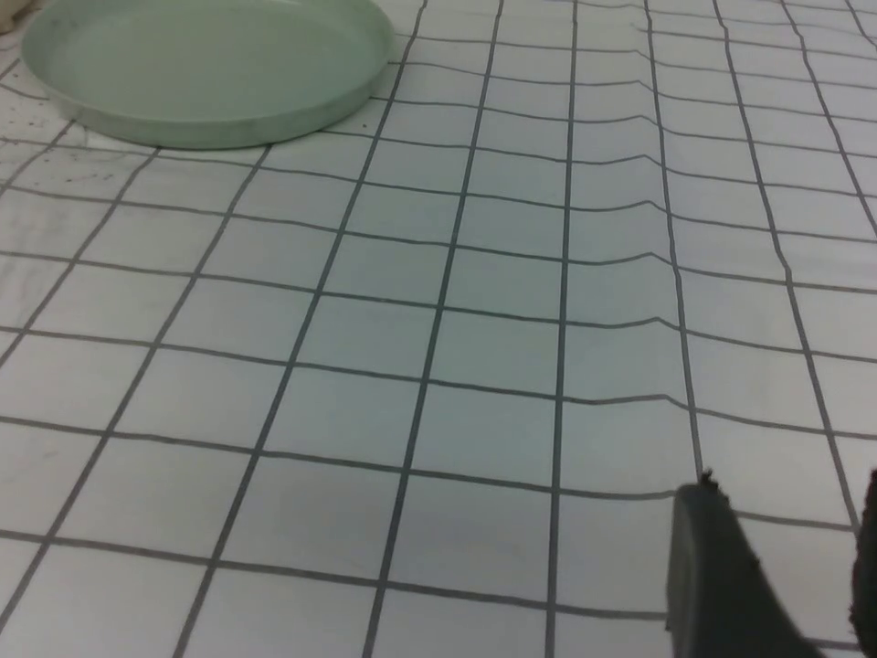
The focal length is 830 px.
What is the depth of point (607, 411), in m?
0.285
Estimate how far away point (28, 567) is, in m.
0.230
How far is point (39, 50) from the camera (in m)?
0.422
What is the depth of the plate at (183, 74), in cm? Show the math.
True size ~ 16.8 cm
Edges: (32, 74), (378, 74)
Size in pixels = 378 - 32 = 346 px
Distance from the camera = focal length * true size / size in pixels = 830 * 16.8 / 346 = 40.3 cm
